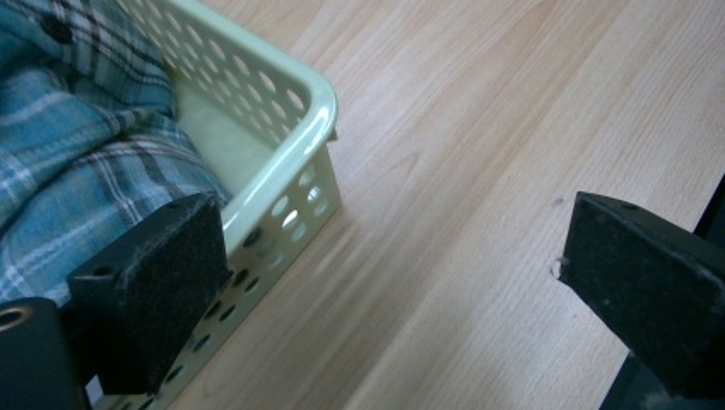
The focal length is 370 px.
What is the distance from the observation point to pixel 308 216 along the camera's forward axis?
6.43 inches

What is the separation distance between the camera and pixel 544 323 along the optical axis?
161 millimetres

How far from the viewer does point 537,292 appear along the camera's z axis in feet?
0.55

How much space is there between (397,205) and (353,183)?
0.088 feet

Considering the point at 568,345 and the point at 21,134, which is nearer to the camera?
the point at 21,134

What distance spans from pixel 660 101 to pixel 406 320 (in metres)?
0.18

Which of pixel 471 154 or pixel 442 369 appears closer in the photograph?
pixel 442 369

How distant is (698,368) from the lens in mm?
62

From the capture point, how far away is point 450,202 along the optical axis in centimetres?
18.7

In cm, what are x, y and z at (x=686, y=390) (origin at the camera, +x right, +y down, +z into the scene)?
(5.6, 3.2, 6.4)

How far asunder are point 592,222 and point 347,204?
0.12 m

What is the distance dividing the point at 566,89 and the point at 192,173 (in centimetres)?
19.9

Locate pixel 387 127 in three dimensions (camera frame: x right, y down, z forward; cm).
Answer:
(1.4, -4.4, 20.9)

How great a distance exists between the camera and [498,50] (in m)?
0.22

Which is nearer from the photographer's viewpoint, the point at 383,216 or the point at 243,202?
the point at 243,202

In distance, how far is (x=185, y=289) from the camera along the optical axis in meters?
0.07

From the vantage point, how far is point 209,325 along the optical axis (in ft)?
0.46
